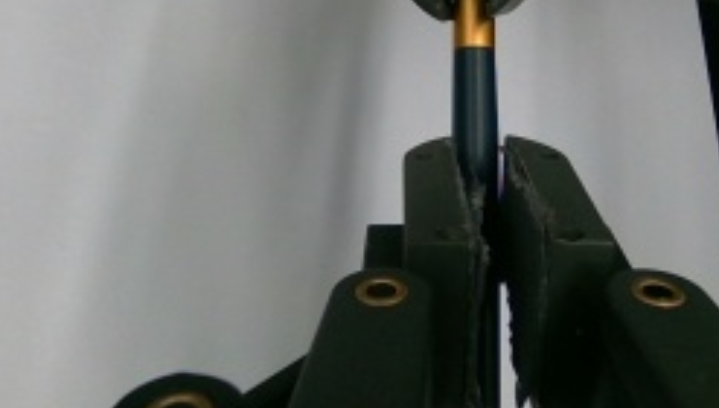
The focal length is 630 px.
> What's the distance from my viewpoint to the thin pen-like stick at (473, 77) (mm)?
approx. 93 mm
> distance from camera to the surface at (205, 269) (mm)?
approx. 226 mm
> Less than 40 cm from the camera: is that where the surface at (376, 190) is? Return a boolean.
true
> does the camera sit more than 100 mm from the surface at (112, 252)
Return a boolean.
true
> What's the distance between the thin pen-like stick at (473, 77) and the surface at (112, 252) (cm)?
approx. 17.7 cm
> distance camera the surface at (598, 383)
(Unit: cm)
approx. 7.5 cm
